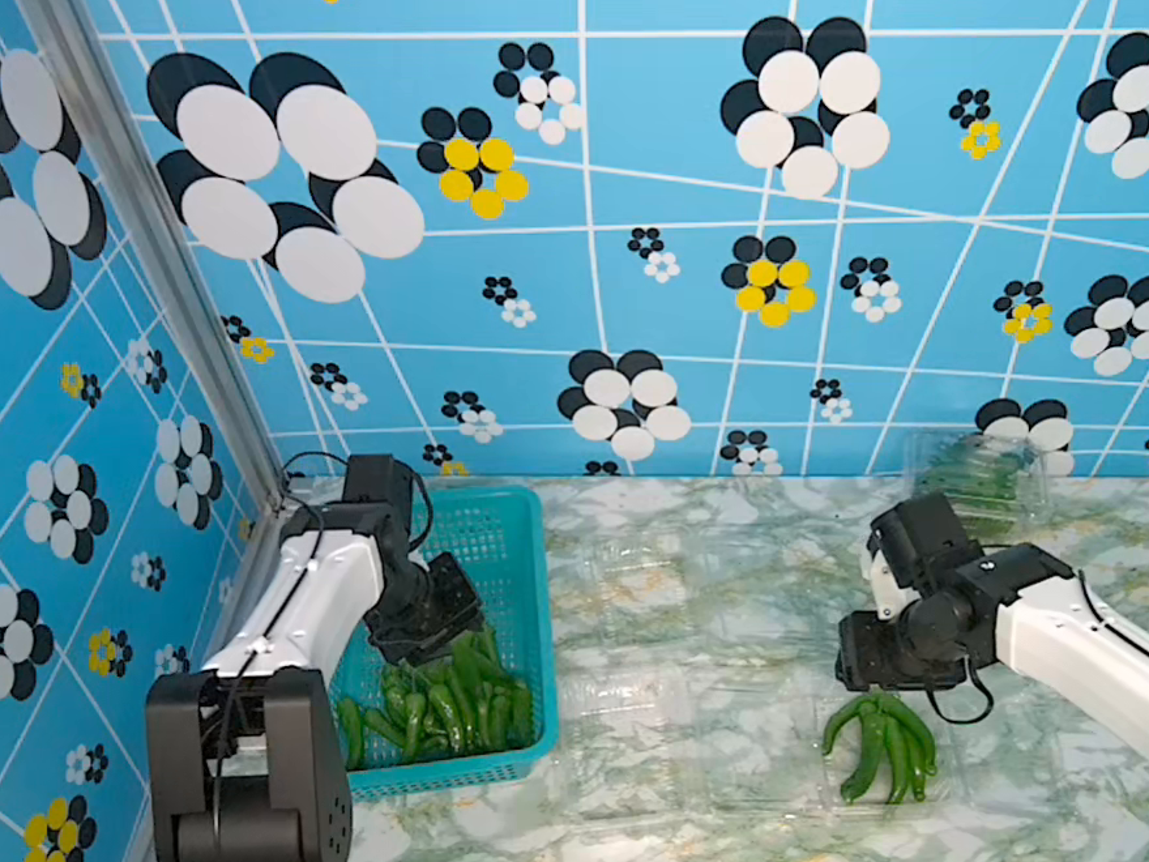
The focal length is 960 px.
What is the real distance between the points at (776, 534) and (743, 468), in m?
0.127
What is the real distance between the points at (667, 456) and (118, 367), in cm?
61.9
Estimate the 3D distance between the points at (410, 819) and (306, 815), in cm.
43.4
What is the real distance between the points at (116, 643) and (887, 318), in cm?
87.9
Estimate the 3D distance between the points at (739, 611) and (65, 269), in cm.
73.9
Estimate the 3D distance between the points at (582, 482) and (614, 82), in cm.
49.1
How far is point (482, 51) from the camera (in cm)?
87.1
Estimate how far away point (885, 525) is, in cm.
76.4
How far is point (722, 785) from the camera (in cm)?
96.8
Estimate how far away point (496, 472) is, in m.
1.237
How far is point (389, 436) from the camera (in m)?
1.223
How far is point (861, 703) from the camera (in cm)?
99.7
